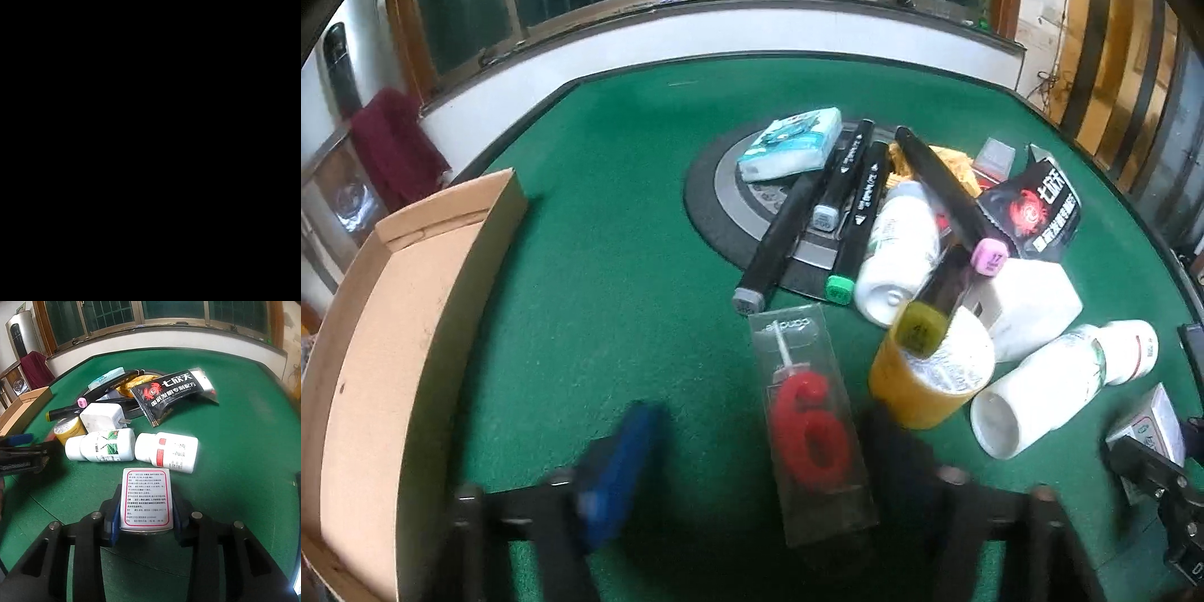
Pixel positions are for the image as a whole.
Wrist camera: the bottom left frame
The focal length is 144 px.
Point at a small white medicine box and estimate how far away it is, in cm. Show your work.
Location: (146, 498)
Endpoints: (121, 499), (172, 499)
Size in the image = 172 - 121 = 51 px
Real size: about 3.5 cm
Distance = focal length * real size / size in the image = 144 * 3.5 / 51 = 9.9 cm
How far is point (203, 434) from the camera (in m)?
0.171
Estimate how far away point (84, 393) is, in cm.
29.8
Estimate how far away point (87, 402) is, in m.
0.165
